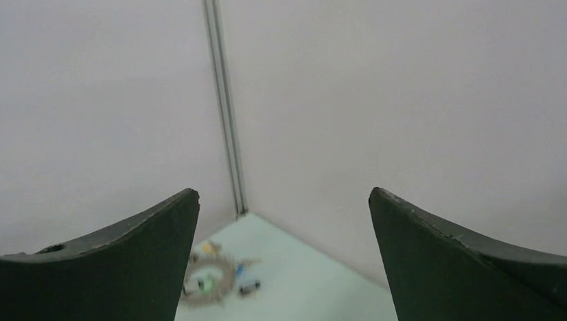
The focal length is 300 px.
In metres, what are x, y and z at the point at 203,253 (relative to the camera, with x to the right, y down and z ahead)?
(-0.207, 0.240, 0.762)

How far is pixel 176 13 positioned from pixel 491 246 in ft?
2.45

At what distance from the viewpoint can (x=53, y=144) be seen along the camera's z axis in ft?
1.87

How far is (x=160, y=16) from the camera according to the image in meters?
0.64

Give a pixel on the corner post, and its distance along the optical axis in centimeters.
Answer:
(226,132), 83.2 centimeters

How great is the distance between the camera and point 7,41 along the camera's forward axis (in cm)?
48.8

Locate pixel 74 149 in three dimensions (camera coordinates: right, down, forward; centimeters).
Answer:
(-42.5, -2.2, 59.6)

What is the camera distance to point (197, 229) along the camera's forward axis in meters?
0.87

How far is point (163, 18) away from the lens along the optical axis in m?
0.65

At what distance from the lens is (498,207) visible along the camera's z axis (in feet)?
1.39

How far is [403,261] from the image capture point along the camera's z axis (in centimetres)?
10.8

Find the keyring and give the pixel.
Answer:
[221,270]

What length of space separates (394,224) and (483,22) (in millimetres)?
380

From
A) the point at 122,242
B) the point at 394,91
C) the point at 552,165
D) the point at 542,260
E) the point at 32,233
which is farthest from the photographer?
the point at 32,233

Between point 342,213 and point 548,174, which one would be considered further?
point 342,213

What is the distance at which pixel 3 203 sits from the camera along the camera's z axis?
1.776 feet

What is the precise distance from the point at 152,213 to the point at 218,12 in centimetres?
72.5

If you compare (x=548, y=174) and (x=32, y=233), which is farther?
(x=32, y=233)

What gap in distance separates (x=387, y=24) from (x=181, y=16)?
1.541 feet
